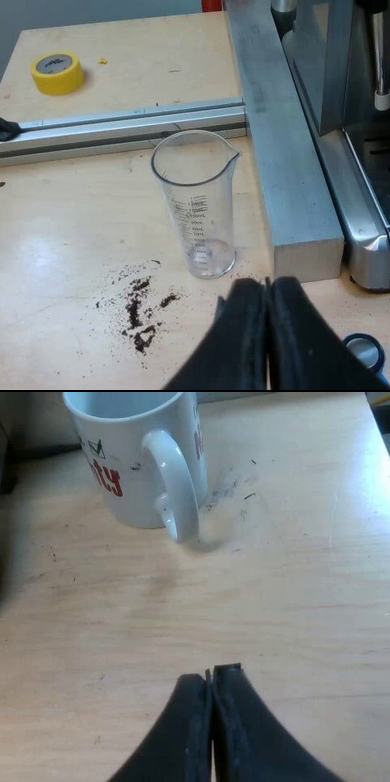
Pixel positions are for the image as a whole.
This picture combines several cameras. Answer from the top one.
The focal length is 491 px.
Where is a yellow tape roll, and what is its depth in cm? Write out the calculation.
Pixel: (58, 72)
Edge pixels: (35, 81), (80, 66)
Size in the image = sqrt((80 - 35)**2 + (81 - 66)**2) = 47 px
Actual size ~ 5.3 cm
Distance = focal length * actual size / size in the image = 491 * 5.3 / 47 = 55.4 cm
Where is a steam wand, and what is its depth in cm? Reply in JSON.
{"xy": [380, 57], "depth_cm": 36.5}
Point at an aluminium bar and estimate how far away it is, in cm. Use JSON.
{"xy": [282, 154], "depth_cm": 40.8}
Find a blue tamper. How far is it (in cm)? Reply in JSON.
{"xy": [365, 353], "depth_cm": 32.3}
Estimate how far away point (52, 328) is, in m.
0.366
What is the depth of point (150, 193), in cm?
45.6
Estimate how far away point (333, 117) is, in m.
0.411
